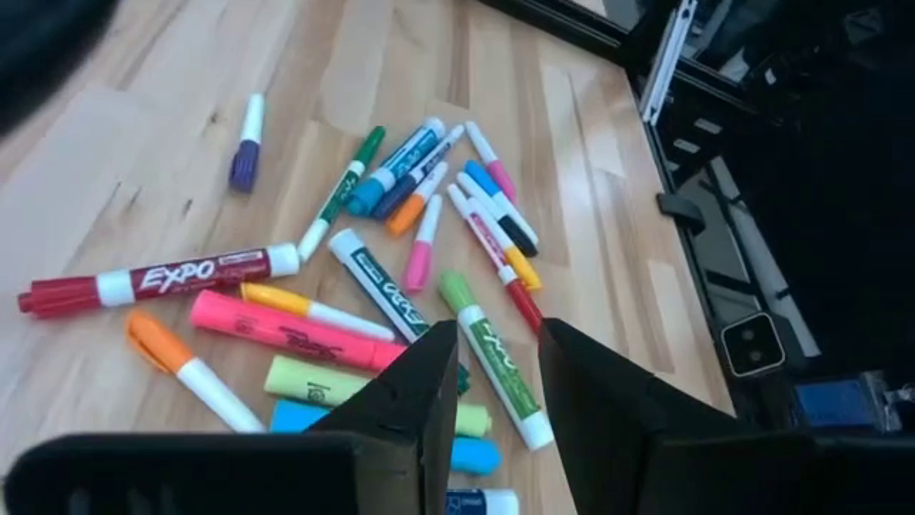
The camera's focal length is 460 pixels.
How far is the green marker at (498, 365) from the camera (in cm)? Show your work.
Physical span ~ 12.0 cm
Edge pixels: (446, 273), (544, 446)
Span in pixels = sqrt((544 - 446)**2 + (446 - 273)**2) = 199 px
Distance = focal length * physical span / span in pixels = 460 * 12.0 / 199 = 27.7 cm
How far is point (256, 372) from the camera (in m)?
0.239
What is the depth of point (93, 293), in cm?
21.5
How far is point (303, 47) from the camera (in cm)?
38.8
